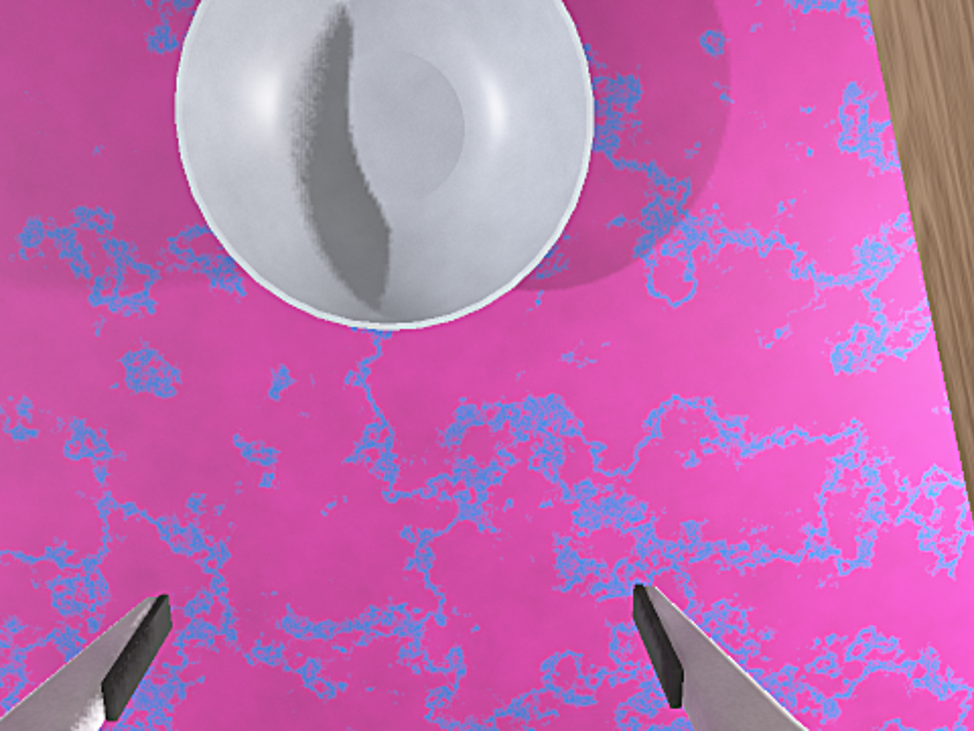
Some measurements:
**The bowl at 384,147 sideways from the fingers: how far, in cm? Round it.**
2 cm left

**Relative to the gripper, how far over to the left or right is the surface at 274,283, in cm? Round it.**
7 cm left

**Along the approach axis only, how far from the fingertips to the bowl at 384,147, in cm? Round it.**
27 cm

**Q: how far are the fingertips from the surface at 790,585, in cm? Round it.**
40 cm

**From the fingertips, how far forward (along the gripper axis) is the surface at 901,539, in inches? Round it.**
11 in

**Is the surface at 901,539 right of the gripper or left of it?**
right

